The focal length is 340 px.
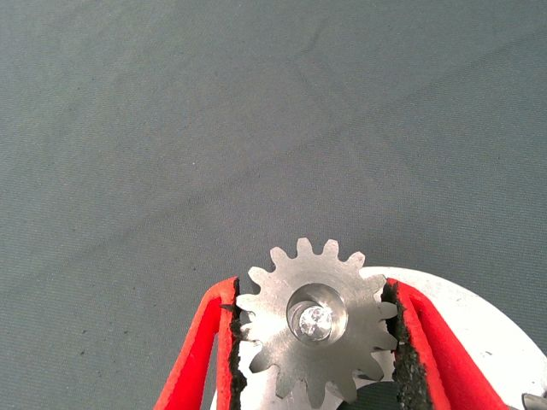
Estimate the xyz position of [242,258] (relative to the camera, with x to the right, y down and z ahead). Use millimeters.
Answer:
(-17, 22, 153)

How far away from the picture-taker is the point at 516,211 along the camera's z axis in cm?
15.5

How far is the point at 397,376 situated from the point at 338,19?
0.645 ft

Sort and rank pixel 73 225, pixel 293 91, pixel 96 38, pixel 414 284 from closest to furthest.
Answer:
pixel 414 284 < pixel 73 225 < pixel 293 91 < pixel 96 38

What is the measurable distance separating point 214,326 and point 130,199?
109mm

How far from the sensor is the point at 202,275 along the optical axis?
15.1 centimetres

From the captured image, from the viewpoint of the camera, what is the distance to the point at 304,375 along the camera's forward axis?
75 mm

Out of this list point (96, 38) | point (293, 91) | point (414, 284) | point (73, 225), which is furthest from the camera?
point (96, 38)

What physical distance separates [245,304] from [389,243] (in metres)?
0.092

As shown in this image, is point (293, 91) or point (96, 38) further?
point (96, 38)

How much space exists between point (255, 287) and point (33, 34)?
9.18 inches

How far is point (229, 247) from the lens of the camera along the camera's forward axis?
15.5cm

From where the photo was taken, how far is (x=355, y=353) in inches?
3.04

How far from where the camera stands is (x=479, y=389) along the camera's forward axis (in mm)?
62

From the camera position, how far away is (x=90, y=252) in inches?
6.19

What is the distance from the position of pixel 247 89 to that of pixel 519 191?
14.7 centimetres

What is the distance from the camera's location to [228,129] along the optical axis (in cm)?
17.7

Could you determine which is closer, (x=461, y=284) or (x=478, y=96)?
(x=461, y=284)

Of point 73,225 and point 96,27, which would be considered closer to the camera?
point 73,225

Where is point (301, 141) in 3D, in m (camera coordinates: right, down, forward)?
(0.011, -0.035, 0.172)

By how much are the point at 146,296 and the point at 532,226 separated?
0.179m

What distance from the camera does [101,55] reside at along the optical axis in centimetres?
20.0

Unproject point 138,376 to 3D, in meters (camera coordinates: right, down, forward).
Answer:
(-0.058, 0.070, 0.138)
